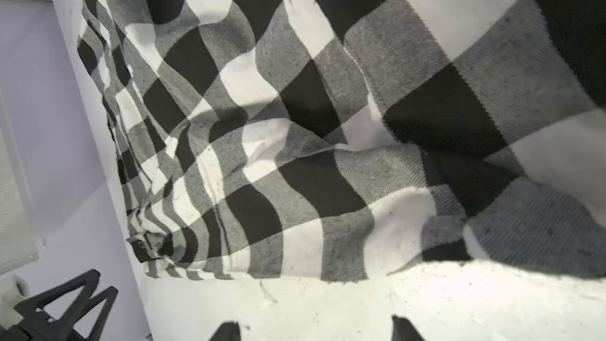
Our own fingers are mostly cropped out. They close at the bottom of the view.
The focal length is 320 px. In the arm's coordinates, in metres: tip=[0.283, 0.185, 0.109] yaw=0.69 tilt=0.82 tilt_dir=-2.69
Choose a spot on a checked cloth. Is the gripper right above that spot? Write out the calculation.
Checked cloth: at (393, 72)
Where the gripper would land: (443, 226)
Error right in the image ≈ -0.028 m
Error up in the image ≈ 0.068 m
Image right, in the arm's axes = (cos(yaw), sin(yaw)) = (cos(0.69), sin(0.69)) = (0.771, 0.637)
Image up, in the arm's axes = (-sin(yaw), cos(yaw)) = (-0.637, 0.771)
Move = error right × image right + error up × image up = -0.028 × (0.771, 0.637) + 0.068 × (-0.637, 0.771) = (-0.065, 0.035) m
New position = tip + move = (0.283, 0.185) + (-0.065, 0.035) = (0.218, 0.220) m
Distance to move = √((-0.065)² + 0.035²) = 0.074 m
Lined up (within 0.02 m)? 0.074 ≥ 0.02, so no
